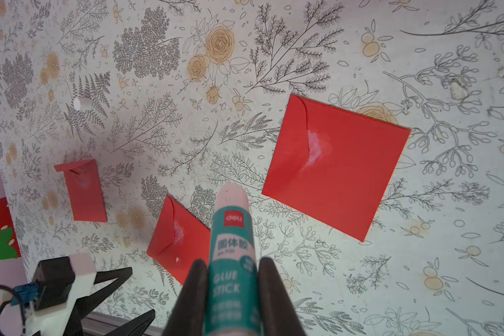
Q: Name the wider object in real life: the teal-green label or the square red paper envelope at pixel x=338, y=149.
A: the square red paper envelope
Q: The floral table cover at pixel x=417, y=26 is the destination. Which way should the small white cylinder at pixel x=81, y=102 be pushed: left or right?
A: right
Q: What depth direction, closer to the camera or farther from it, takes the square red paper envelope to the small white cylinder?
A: farther
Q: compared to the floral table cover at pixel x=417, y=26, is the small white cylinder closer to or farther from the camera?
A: farther
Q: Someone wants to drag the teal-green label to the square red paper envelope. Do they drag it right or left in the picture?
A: right
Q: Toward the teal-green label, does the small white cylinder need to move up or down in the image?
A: down
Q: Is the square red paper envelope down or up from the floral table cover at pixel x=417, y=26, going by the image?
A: down
